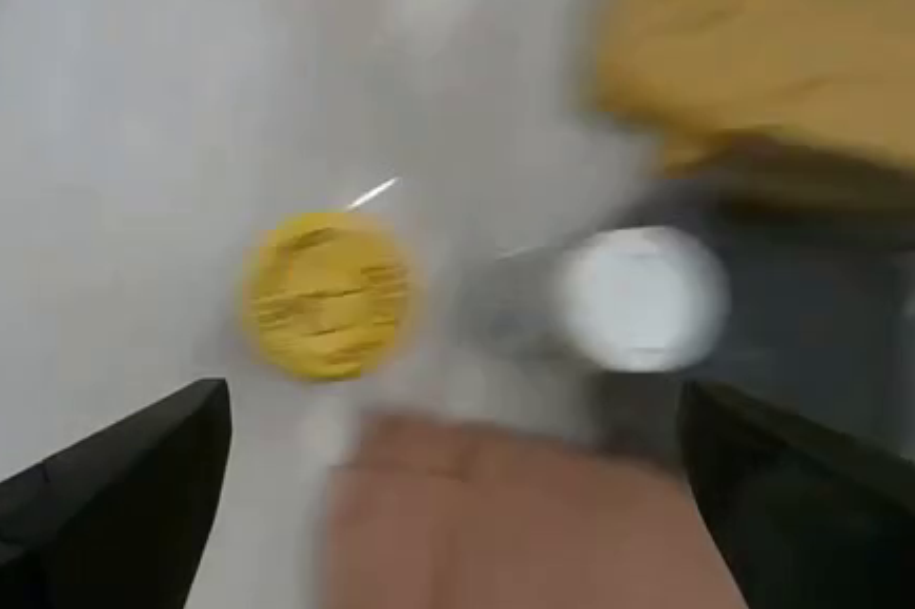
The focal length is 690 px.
Of left or right, which half of the picture lacks the white cap @ [644, 298]? left
If the yellow cap @ [323, 296] and the white cap @ [644, 298] swapped places, would the yellow cap @ [323, 296] end up farther right in the picture? yes
